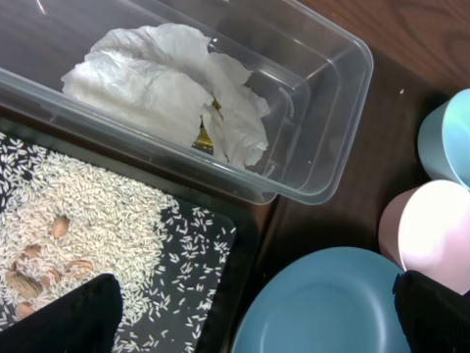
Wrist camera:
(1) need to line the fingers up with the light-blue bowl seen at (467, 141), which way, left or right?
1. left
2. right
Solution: 2.
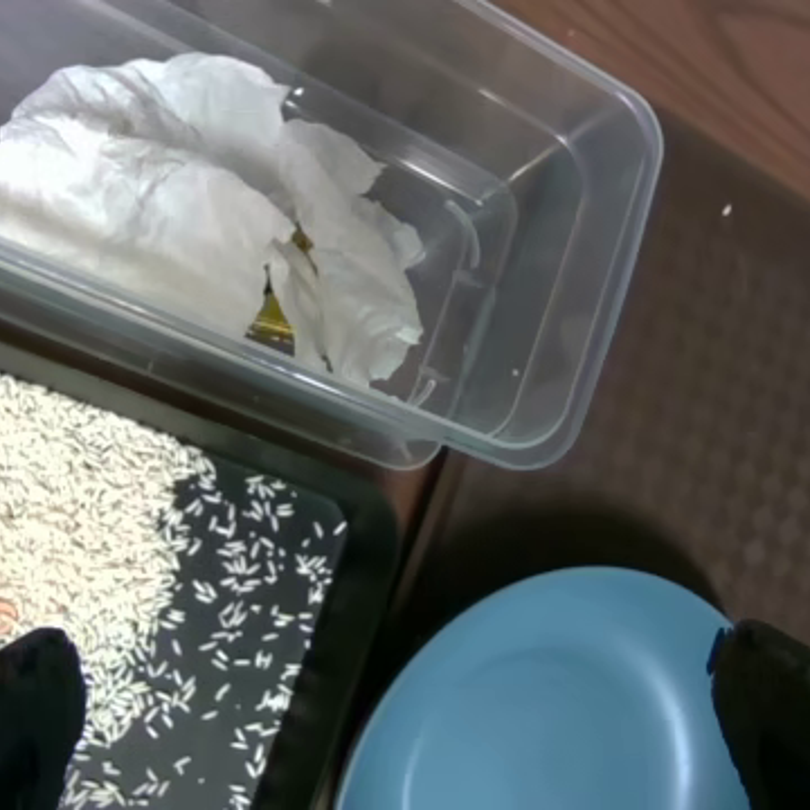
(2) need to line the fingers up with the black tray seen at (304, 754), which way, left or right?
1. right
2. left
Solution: 2.
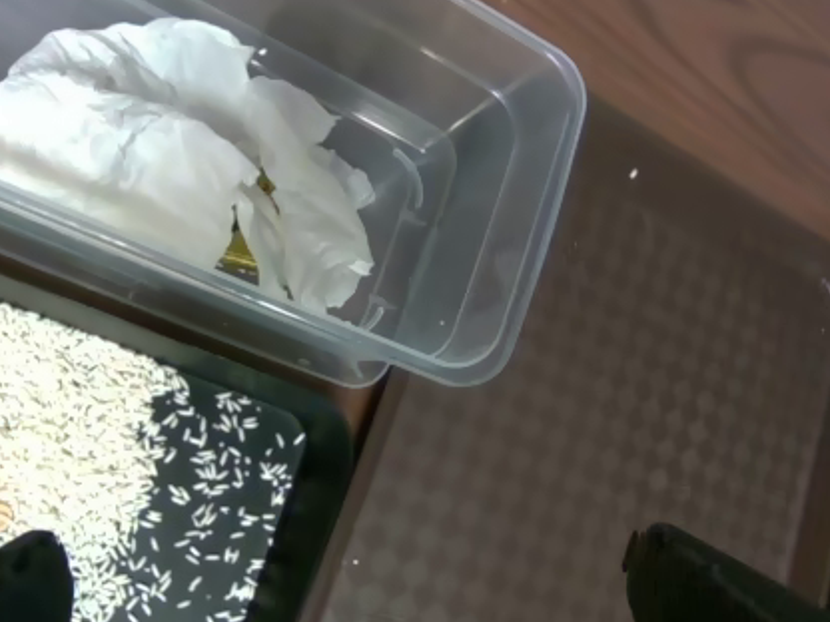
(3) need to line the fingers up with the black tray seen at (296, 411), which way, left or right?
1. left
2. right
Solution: 1.
